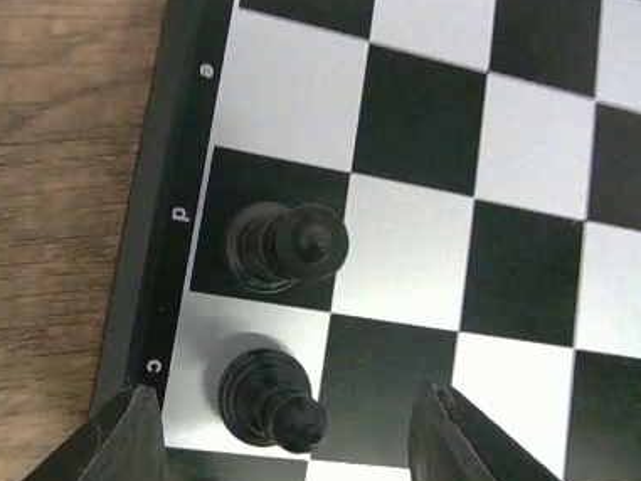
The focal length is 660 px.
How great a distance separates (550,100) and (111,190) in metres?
0.110

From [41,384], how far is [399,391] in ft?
0.260

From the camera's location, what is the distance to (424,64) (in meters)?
0.157

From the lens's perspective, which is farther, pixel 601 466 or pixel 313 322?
pixel 601 466

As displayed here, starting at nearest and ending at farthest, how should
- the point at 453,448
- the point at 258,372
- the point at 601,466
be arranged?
the point at 453,448 → the point at 258,372 → the point at 601,466

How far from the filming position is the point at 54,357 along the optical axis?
0.145 meters

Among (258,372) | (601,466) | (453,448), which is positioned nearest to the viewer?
(453,448)

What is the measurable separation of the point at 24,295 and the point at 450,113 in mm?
107

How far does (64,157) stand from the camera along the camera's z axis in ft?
0.481

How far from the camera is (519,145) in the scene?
16.4 cm

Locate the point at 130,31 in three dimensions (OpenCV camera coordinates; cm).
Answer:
(-4.5, -5.0, 15.2)

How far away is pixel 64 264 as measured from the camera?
5.75 inches

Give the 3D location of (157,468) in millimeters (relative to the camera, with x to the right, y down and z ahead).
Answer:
(-24, 33, 97)

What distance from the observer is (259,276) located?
13.2 centimetres

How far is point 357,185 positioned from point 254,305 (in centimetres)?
3.5

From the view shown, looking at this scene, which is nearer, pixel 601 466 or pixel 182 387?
pixel 182 387

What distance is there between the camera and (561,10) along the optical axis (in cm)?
16.9

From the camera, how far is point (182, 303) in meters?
0.138

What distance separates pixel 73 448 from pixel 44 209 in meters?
0.085

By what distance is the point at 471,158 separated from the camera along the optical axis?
160 mm

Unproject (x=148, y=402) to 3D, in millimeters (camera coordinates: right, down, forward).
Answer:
(-24, 22, 91)

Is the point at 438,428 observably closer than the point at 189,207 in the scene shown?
Yes

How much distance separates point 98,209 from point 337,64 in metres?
0.064
